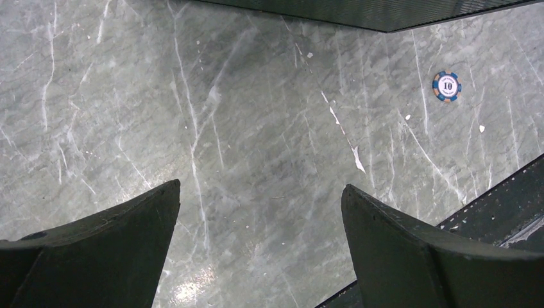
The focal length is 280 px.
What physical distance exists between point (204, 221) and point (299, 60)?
0.211 metres

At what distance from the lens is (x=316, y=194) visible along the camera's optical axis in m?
0.316

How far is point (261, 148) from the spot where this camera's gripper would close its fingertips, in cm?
16.2

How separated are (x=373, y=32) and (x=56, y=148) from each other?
0.377 metres

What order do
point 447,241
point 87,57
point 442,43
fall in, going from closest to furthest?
point 447,241
point 87,57
point 442,43

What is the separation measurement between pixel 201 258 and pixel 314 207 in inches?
5.33

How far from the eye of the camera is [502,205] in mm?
353

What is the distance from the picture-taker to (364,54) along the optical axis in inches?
13.22

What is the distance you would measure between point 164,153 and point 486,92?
410 millimetres

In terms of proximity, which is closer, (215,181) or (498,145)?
(215,181)

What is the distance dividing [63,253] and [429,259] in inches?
3.49

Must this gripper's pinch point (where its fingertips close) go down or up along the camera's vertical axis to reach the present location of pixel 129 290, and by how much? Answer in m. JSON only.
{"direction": "down", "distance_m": 0.030}

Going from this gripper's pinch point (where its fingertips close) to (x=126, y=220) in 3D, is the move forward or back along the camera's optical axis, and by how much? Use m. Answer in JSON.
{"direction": "back", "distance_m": 0.054}

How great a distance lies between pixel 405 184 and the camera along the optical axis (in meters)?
0.335

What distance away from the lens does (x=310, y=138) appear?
319mm

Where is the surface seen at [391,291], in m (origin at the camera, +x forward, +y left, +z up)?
(0.088, -0.038, -0.044)

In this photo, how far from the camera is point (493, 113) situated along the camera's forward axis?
36.0 cm

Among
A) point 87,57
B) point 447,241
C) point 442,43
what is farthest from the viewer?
point 442,43

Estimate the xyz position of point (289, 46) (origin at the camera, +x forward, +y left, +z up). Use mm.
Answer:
(321, -21, 127)

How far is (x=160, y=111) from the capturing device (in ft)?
0.966

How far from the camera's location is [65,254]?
6.7cm

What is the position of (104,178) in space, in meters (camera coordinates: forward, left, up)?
(0.282, 0.171, -0.023)

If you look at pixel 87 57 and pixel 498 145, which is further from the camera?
pixel 498 145

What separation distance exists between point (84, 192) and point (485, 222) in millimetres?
469

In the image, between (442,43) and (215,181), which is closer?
(215,181)

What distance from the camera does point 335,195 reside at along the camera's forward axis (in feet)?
1.049

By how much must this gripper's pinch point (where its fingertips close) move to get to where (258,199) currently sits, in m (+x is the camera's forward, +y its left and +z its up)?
(0.156, 0.008, -0.030)
